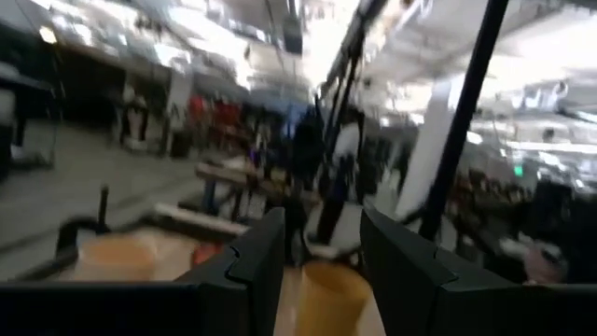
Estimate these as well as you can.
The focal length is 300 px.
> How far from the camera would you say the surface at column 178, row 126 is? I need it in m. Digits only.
4.66
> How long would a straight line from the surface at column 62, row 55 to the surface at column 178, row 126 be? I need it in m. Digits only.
1.61
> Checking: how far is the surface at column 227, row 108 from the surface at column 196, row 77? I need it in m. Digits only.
0.65
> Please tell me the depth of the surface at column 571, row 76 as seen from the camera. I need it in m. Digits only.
3.37
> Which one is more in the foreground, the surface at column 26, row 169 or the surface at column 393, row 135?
surface at column 26, row 169
